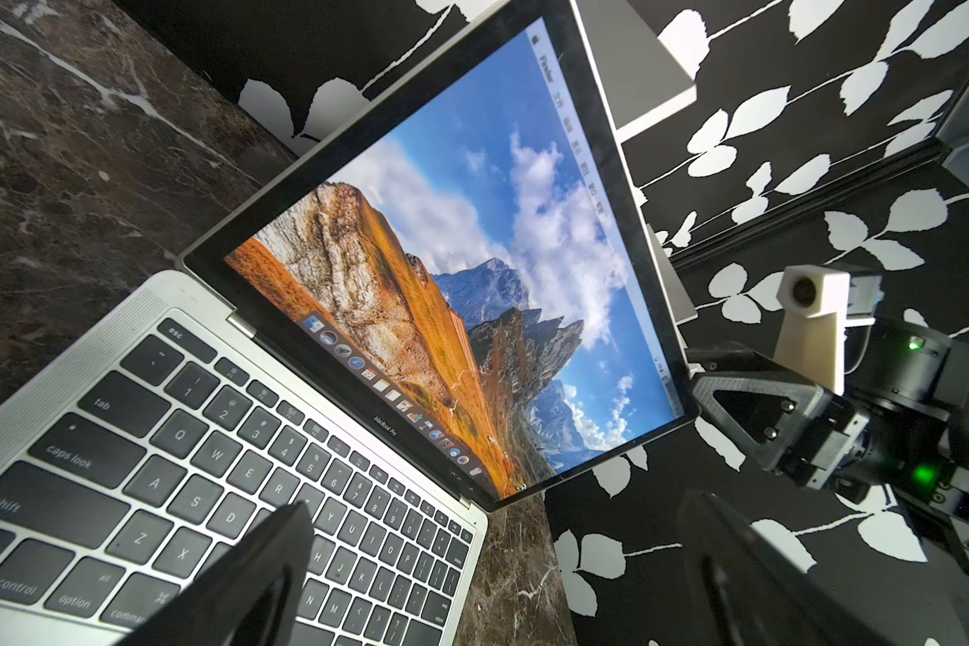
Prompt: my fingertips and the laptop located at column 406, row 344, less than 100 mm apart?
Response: no

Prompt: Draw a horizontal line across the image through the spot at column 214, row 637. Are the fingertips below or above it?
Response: above

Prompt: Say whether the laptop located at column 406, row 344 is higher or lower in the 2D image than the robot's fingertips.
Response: higher

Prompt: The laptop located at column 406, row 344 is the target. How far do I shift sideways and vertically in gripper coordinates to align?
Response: left: 48 mm, down: 28 mm

